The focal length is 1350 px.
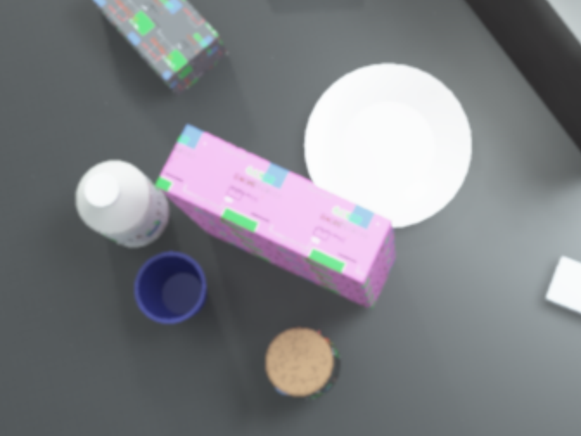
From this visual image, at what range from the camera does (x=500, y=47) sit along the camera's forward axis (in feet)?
4.633

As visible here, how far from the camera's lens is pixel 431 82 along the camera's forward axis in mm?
1397

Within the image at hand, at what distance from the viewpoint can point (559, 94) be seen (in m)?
1.314

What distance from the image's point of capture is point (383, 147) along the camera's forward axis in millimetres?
1404

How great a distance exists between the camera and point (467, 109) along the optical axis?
1406 mm

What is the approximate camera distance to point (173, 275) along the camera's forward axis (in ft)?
4.606

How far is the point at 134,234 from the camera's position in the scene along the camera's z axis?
4.403 feet
